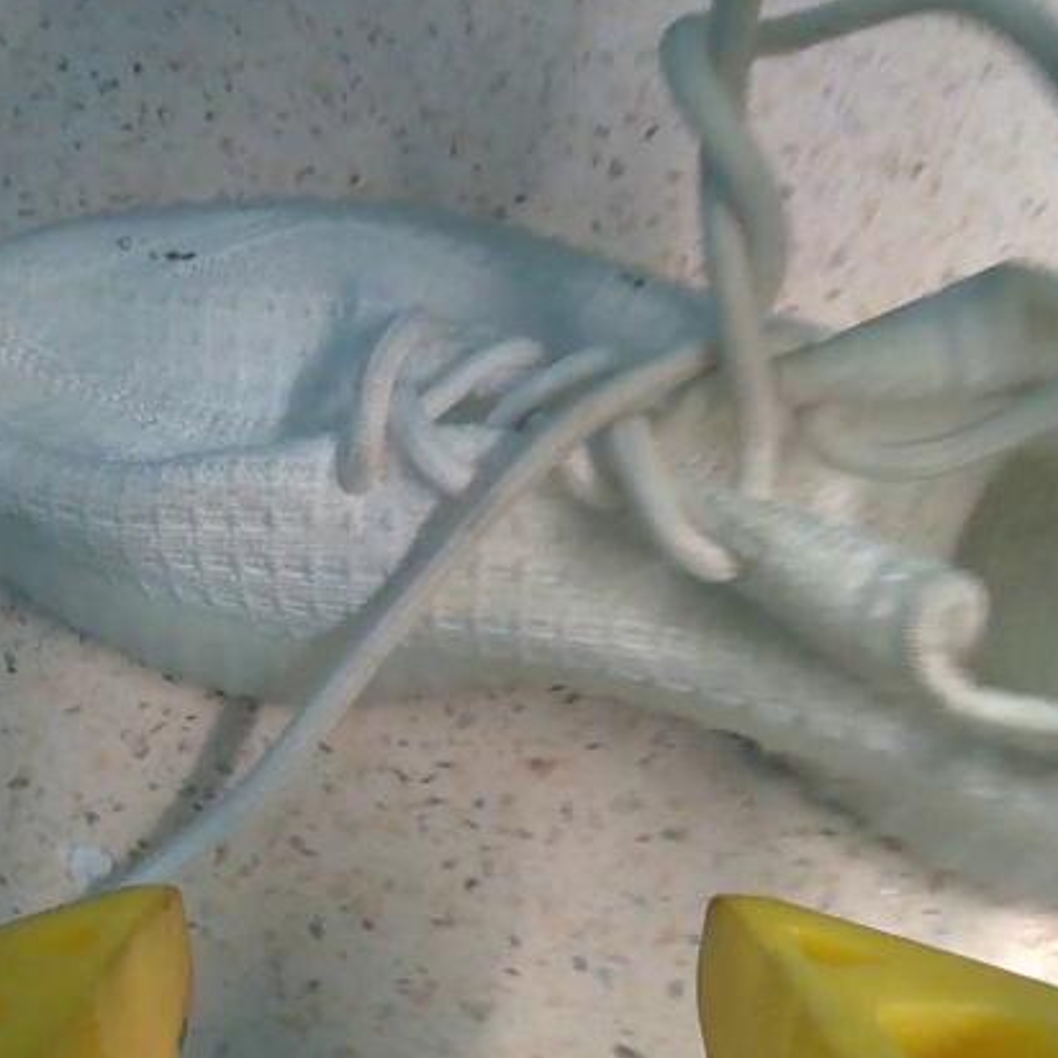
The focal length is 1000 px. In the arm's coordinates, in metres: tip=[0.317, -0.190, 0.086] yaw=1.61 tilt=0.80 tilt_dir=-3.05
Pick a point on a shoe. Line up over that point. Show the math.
Shoe: at (201, 460)
Spot straight below the gripper: (469, 939)
Gap right in the image ≈ -0.037 m
Gap up in the image ≈ 0.067 m
Image right, in the arm's axes = (cos(yaw), sin(yaw)) = (cos(1.61), sin(1.61)) = (-0.039, 0.999)
Image up, in the arm's axes = (-sin(yaw), cos(yaw)) = (-0.999, -0.039)
Move = gap right × image right + gap up × image up = -0.037 × (-0.039, 0.999) + 0.067 × (-0.999, -0.039) = (-0.065, -0.040) m
Goal = tip + move = (0.317, -0.190) + (-0.065, -0.040) = (0.252, -0.230) m
Length of the move = √((-0.065)² + (-0.040)²) = 0.076 m
Lined up to begin with (within 0.02 m)? 0.076 ≥ 0.02, so no
